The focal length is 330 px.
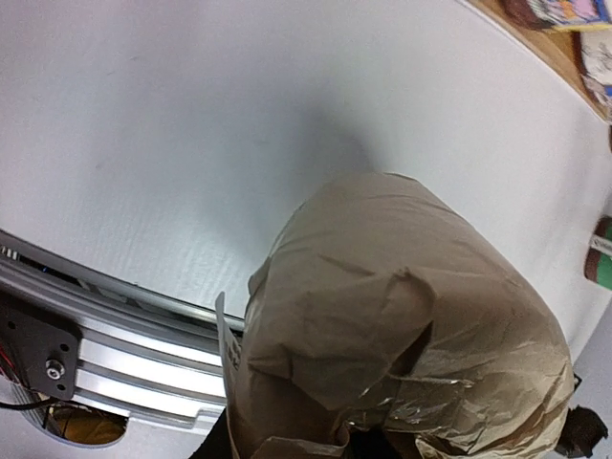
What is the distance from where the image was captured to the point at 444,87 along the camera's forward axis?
8.02 inches

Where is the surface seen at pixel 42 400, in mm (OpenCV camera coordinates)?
(-205, 142, 180)

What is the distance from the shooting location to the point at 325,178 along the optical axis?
0.20 metres

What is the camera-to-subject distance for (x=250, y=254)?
0.20m

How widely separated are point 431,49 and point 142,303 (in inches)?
10.22

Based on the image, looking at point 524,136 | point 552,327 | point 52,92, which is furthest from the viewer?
point 524,136

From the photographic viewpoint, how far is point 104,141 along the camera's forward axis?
0.16 metres

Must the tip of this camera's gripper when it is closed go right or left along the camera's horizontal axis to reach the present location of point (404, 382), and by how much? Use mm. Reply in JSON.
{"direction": "right", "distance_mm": 22}

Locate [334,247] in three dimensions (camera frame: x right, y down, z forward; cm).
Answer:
(0.9, 0.6, 7.8)

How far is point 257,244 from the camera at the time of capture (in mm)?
201

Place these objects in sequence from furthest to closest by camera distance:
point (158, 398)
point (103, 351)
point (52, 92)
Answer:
point (158, 398)
point (103, 351)
point (52, 92)

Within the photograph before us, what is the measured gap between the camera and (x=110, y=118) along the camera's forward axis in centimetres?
15.4

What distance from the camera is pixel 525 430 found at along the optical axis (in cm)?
6.1

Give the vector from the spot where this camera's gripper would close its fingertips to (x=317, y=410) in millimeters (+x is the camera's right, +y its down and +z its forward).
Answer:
(5, -14, -33)

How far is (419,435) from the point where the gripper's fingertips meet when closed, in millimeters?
43

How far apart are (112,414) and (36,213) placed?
0.16 m

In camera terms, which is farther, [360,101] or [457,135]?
[457,135]

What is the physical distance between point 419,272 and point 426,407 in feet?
0.10

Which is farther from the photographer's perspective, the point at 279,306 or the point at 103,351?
the point at 103,351

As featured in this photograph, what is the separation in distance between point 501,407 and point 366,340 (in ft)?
0.15

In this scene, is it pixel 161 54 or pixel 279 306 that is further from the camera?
pixel 161 54

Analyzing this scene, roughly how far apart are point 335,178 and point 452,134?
0.330ft

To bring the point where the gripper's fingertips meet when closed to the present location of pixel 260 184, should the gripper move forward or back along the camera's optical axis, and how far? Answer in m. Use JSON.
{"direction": "forward", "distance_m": 0.097}

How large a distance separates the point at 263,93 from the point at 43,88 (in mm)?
132

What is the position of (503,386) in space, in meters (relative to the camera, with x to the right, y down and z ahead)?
(0.049, 0.039, 0.060)

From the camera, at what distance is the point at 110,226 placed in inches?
6.76

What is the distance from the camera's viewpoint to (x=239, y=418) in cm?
6.2
